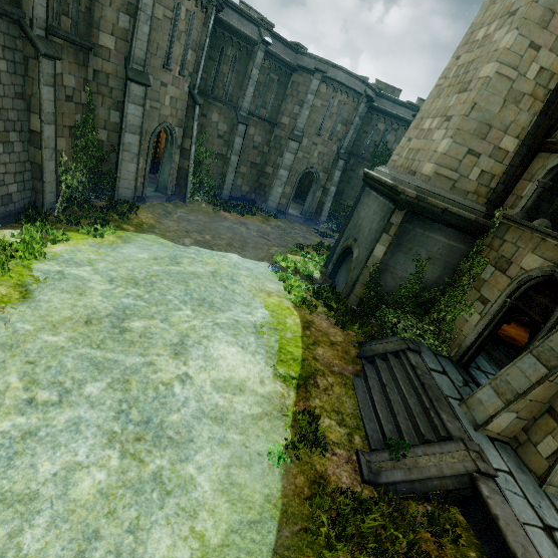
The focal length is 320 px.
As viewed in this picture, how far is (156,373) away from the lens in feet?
22.2

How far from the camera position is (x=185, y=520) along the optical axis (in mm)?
4745

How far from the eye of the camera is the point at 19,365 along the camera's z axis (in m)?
5.61

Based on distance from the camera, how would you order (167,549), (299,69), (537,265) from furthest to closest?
(299,69) > (537,265) > (167,549)

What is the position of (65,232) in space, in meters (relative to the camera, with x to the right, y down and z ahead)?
(-7.06, -1.54, 10.40)

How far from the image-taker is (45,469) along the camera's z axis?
15.2 ft

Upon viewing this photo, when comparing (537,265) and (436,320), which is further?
(436,320)

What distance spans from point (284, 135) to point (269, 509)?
74.9ft

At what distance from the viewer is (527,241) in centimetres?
910

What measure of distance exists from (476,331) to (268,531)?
7941 millimetres

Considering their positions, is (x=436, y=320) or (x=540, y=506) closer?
(x=540, y=506)

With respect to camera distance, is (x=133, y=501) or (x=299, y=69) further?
(x=299, y=69)

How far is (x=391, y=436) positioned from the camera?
7.45 m

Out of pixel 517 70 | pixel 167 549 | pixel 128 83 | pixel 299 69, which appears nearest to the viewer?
pixel 167 549

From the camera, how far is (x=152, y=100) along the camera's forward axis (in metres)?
14.7

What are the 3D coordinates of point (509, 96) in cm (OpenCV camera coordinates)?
(663, -525, 956)

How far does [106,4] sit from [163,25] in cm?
219

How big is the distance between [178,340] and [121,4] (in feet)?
44.1

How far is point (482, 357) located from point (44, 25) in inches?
690

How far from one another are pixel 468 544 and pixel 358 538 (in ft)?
6.68

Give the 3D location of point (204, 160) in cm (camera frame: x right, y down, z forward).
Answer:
(-482, -760, 2052)

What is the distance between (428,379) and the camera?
8.68 m

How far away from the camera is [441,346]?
10.3 metres
